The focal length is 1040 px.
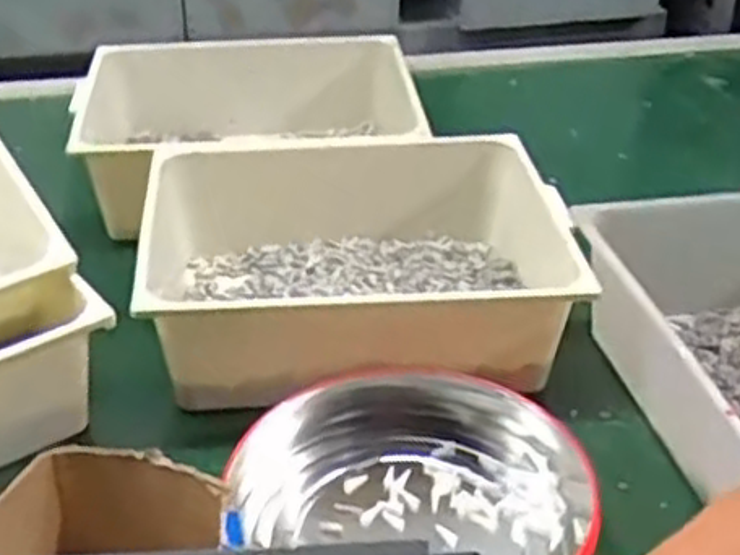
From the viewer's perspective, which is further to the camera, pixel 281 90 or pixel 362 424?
pixel 281 90

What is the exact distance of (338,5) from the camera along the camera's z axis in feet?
5.10

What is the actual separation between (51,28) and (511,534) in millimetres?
1061

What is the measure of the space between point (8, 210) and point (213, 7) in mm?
647

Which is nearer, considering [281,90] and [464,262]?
[464,262]

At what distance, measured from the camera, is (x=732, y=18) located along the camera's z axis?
1557 mm

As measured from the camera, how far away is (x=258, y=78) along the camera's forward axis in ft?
4.05

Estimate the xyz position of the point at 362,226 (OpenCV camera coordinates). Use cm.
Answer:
(-0.8, -5.3, 107.7)

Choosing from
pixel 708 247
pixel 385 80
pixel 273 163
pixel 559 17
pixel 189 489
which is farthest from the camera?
pixel 559 17

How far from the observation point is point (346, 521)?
2.439 feet

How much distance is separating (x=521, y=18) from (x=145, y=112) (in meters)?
0.67

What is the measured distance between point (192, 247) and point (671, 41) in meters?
0.83

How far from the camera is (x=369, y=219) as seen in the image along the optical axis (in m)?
1.07

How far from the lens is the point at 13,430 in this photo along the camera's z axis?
769mm

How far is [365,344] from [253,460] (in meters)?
0.14

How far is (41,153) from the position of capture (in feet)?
4.07

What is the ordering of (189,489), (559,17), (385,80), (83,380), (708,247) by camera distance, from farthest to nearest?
(559,17), (385,80), (708,247), (83,380), (189,489)

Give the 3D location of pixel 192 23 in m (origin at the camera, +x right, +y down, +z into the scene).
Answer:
(-0.251, -0.359, 1.461)

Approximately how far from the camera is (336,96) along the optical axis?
1256mm

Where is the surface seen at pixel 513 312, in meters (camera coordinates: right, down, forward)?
(0.108, 0.026, 0.788)

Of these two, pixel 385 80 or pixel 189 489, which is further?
pixel 385 80

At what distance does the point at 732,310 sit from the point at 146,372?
1.776ft

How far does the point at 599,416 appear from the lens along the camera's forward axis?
2.720 feet
